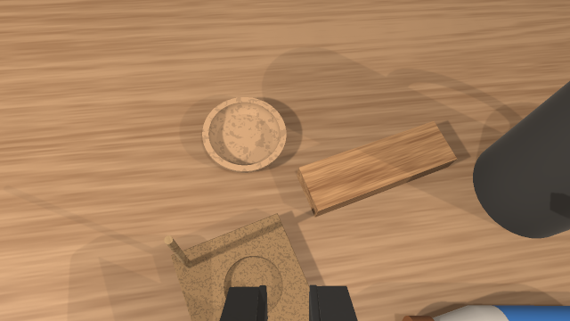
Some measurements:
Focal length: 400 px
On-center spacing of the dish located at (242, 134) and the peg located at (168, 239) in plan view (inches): 3.9
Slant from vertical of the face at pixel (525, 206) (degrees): 0
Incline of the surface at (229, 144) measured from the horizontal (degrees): 0
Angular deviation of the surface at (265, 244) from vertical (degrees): 90
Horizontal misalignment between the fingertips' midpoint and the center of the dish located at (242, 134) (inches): 5.2
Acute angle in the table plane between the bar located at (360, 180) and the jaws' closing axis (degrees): 21
